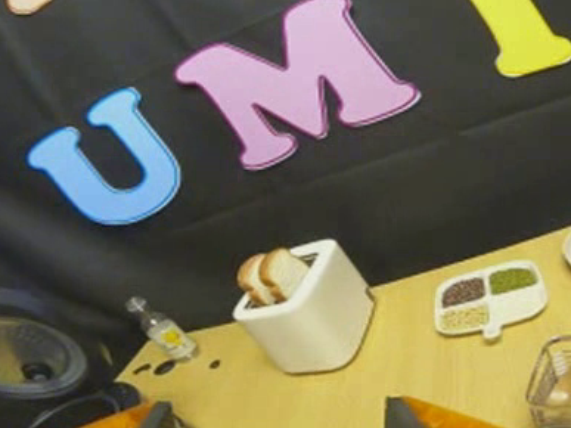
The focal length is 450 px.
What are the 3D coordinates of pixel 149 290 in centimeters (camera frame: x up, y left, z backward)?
(-20.1, 32.3, -102.0)

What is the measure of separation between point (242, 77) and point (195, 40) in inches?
4.50

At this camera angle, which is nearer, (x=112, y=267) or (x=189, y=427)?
(x=189, y=427)

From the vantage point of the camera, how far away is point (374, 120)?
717 millimetres

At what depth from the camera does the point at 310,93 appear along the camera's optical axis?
716 mm

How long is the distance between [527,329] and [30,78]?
1018mm

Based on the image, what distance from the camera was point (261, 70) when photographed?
27.98 inches

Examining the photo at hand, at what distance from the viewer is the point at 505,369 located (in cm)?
41.9

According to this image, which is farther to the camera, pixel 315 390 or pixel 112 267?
pixel 112 267

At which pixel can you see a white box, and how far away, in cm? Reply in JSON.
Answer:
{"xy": [315, 315], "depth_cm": 54.5}

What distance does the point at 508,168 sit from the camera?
2.298 ft

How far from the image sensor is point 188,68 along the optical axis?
28.83 inches

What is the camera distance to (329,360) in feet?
1.845

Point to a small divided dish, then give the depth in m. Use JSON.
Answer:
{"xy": [489, 297], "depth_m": 0.543}

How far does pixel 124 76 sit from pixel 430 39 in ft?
1.785

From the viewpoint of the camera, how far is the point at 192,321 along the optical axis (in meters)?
1.012

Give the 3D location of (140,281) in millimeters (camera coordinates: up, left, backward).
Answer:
(-177, 344, -1020)

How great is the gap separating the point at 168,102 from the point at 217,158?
0.151 metres
